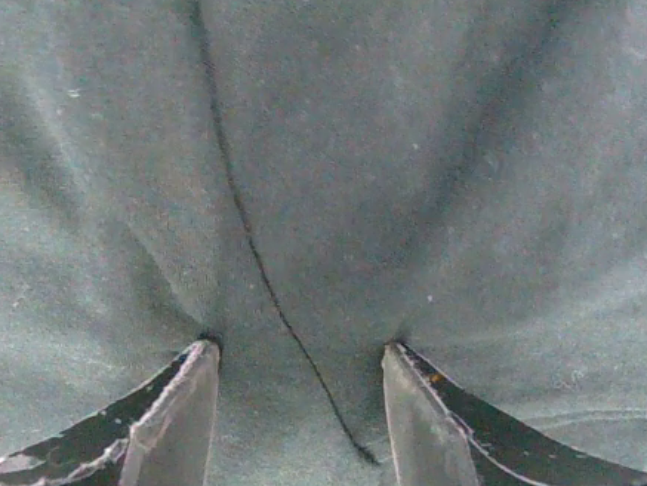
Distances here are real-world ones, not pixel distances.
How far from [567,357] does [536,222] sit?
0.042 metres

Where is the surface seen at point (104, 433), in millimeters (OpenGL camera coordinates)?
(-34, -29, -87)

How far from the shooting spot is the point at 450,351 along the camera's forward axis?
0.147 meters

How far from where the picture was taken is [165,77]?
4.66 inches

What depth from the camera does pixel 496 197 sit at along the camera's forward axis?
128 millimetres

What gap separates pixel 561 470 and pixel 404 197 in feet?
0.239

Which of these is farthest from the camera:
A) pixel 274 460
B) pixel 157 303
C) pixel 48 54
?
pixel 274 460

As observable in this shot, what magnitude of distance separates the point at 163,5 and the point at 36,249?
0.213 ft

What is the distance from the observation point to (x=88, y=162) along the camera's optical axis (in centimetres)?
12.7

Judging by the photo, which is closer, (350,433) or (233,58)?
(233,58)

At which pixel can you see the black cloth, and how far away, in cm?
(314, 111), 12.3 cm

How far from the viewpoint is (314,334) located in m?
0.144

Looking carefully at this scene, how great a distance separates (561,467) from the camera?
0.070 m

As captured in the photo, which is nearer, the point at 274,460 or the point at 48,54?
the point at 48,54

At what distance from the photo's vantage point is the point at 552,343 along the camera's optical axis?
14.7 centimetres

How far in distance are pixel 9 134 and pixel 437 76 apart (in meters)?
0.093

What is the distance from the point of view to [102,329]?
0.465ft

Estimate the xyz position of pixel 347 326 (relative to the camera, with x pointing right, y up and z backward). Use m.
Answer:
(0.006, -0.021, -0.143)
